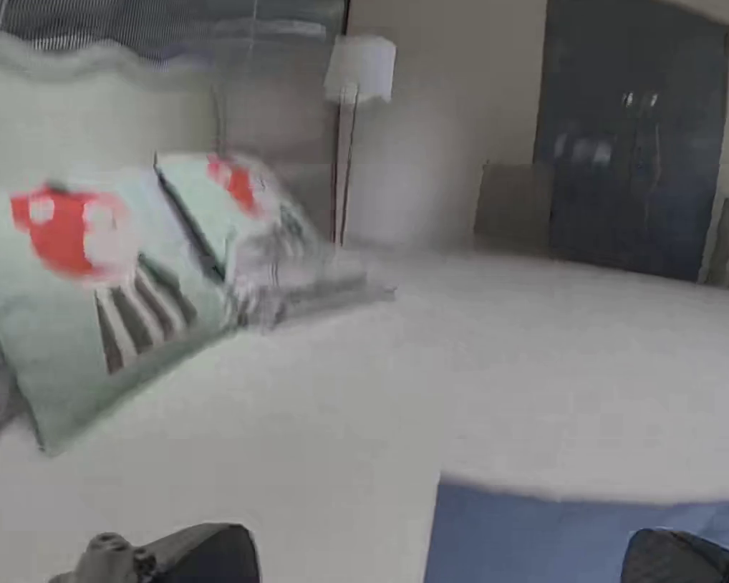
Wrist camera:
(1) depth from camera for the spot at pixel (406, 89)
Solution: The depth is 2.63 metres.
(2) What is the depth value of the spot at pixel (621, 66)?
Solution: The spot at pixel (621, 66) sits about 2.19 metres away.
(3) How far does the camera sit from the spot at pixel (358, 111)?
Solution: I'd estimate 2.75 metres.
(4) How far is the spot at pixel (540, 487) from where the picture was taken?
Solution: About 0.34 metres.
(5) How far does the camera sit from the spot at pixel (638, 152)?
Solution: Somewhere near 2.32 metres.
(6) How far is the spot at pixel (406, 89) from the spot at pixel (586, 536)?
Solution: My estimate is 2.86 metres.
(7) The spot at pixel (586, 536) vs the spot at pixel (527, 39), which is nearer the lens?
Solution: The spot at pixel (586, 536) is closer.
